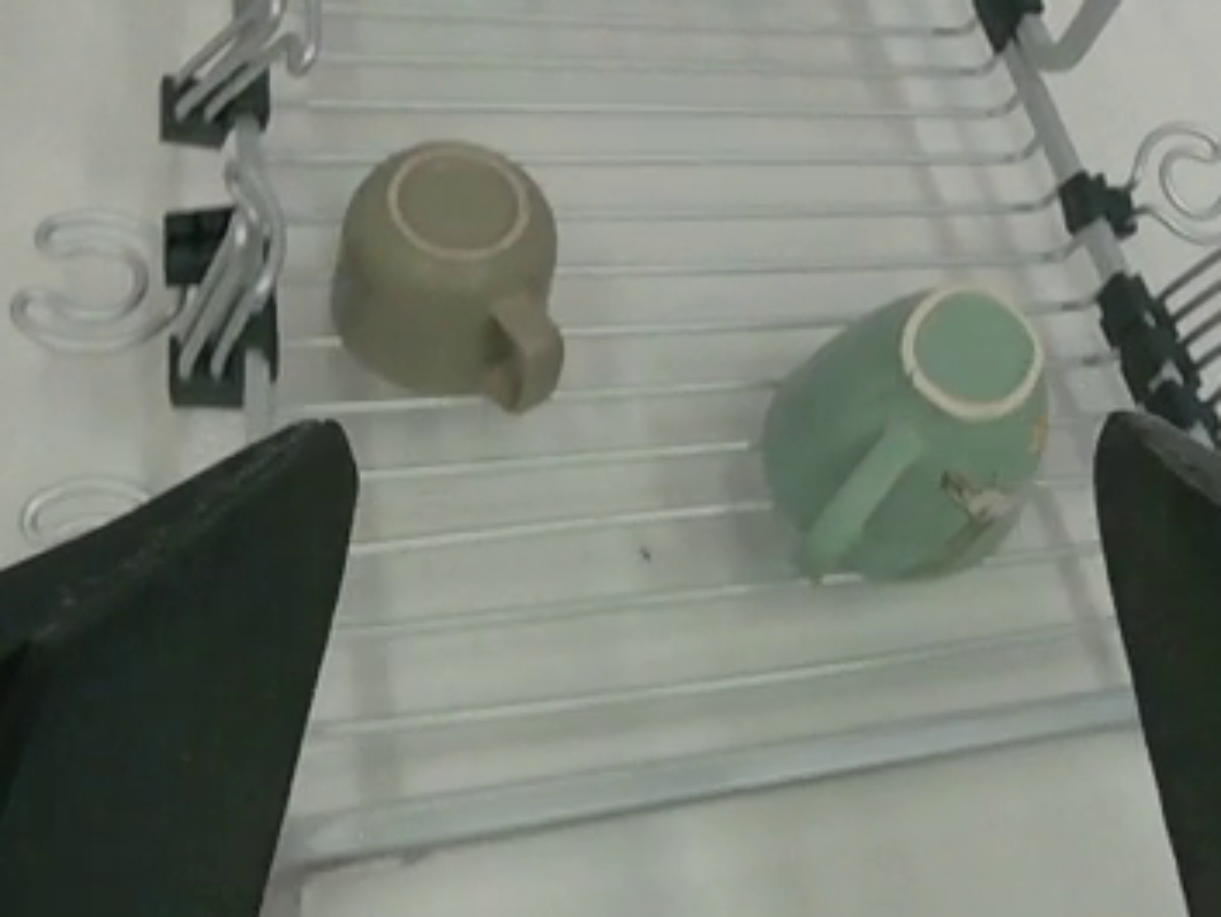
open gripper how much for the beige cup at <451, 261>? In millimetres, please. 62
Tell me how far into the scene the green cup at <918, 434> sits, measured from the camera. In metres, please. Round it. 0.38
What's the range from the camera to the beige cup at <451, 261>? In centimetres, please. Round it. 38
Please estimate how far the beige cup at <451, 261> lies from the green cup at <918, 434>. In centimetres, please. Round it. 14
